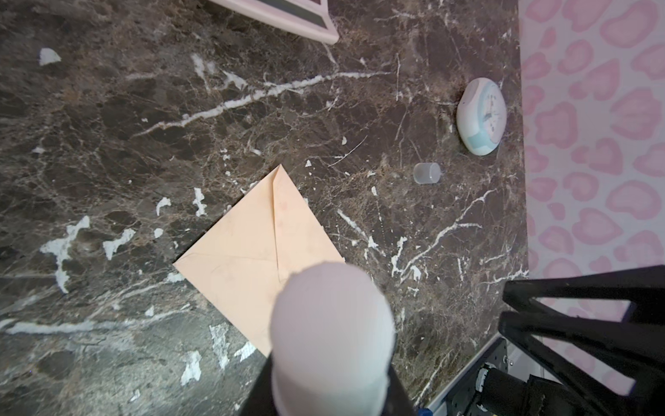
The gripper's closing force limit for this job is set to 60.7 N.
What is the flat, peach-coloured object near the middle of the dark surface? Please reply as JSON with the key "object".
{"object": "envelope"}
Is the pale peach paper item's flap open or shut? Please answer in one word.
Shut
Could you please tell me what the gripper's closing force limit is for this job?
The gripper's closing force limit for this job is 60.7 N.
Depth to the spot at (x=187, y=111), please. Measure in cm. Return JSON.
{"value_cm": 20.7}
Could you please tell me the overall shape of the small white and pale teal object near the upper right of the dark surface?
It has a rounded, oval shape.
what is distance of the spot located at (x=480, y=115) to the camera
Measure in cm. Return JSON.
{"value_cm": 41.4}
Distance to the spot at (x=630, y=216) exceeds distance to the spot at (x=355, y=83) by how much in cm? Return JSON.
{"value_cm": 25.9}
